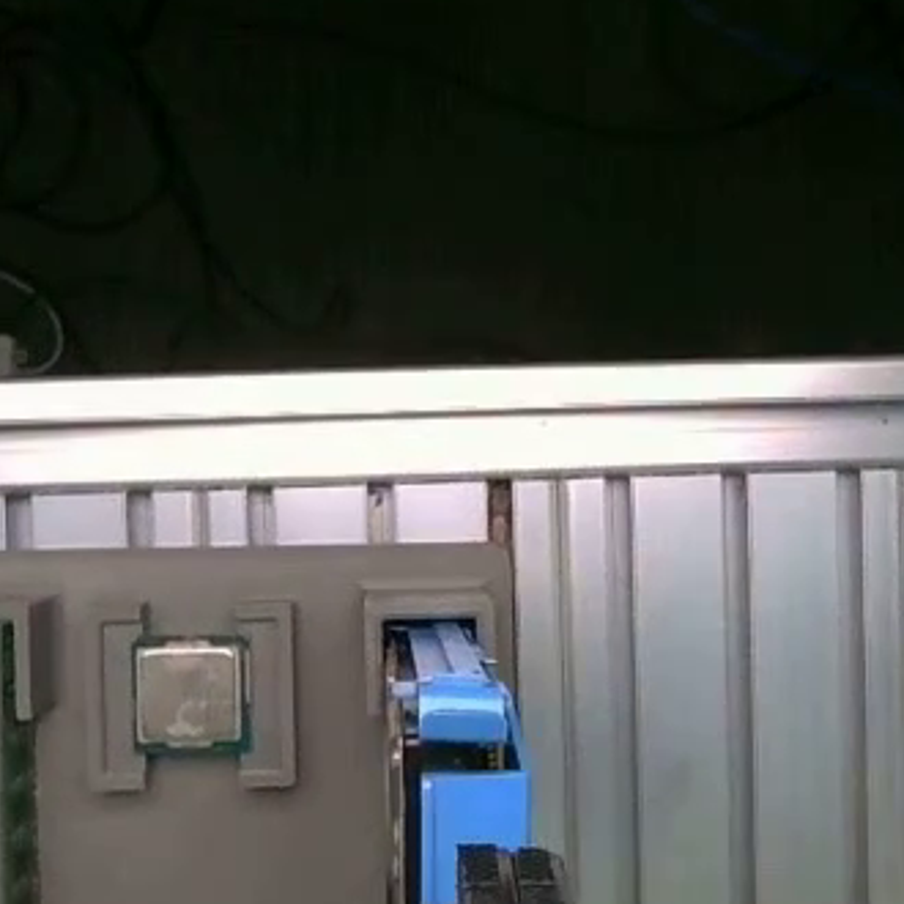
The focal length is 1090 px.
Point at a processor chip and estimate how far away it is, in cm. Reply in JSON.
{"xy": [190, 680], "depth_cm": 33.8}
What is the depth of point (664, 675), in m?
0.366
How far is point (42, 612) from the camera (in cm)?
33.6
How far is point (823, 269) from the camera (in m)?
1.215
